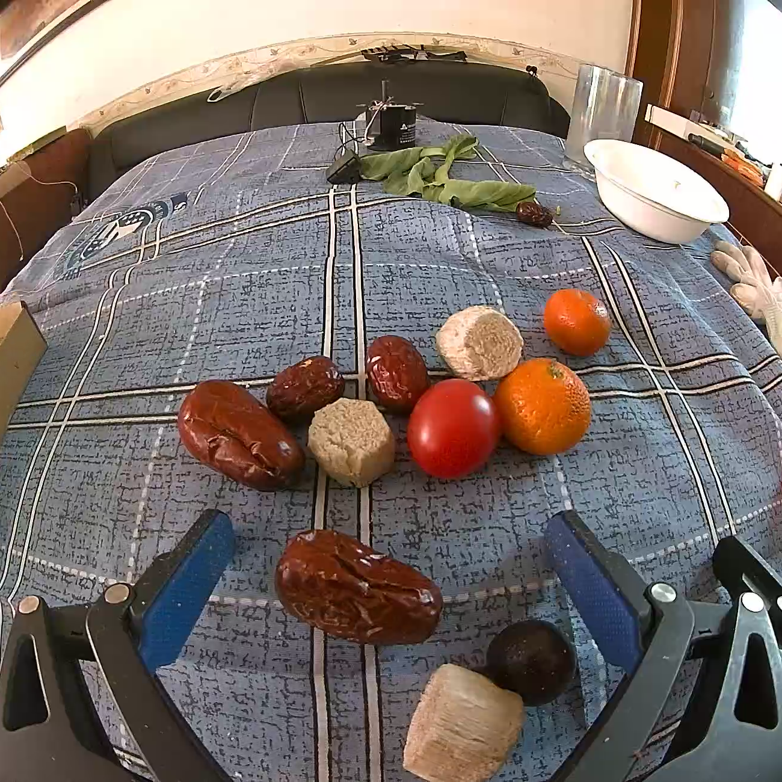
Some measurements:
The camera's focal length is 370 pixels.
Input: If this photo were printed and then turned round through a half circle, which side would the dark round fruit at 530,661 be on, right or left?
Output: left
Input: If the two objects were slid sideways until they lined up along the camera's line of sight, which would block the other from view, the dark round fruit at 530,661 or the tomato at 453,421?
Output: the dark round fruit
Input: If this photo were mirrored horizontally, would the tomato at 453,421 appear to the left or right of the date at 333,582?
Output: left
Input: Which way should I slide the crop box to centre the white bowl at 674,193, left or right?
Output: right
